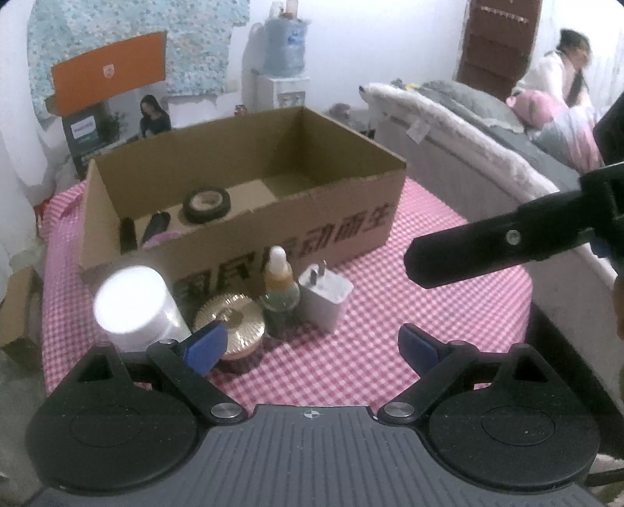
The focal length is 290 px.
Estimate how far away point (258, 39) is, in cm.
140.6
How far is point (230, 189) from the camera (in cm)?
40.9
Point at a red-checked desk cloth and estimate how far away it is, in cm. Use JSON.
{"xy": [356, 365], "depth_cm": 24.0}
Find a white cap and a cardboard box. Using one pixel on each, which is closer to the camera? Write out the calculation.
White cap: pixel (278, 266), depth ≈ 20.0 cm
Cardboard box: pixel (350, 182), depth ≈ 24.0 cm
Depths: 20.0 < 24.0
Closer: white cap
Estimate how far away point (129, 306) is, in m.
0.144
